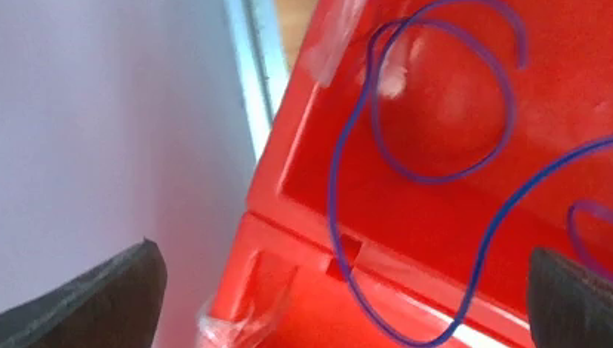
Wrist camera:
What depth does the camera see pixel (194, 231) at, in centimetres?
Maybe 28.0 cm.
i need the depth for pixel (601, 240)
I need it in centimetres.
23.5 cm or so.
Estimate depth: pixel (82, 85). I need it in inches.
Roughly 8.8 in from the viewpoint.
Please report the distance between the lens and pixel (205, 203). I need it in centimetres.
Approximately 29.1 cm.
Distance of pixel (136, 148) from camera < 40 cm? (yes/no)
Yes.
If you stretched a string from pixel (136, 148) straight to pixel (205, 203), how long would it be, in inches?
It's about 2.1 in.
